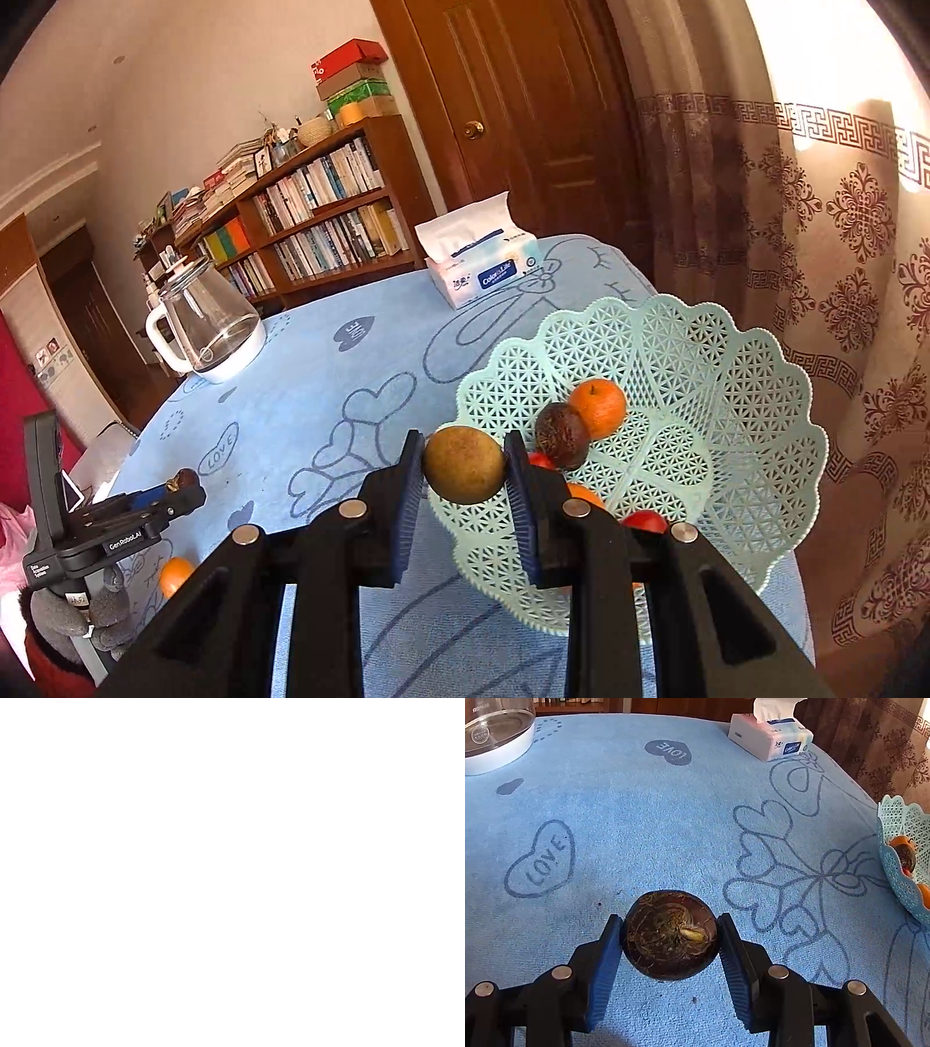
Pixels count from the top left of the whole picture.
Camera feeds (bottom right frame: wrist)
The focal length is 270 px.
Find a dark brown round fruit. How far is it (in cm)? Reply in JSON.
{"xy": [670, 939], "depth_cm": 10.3}
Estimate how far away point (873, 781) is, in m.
0.777
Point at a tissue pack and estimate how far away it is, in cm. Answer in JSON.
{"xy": [769, 733], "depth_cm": 35.3}
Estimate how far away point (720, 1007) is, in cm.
14.6
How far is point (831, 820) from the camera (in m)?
0.298
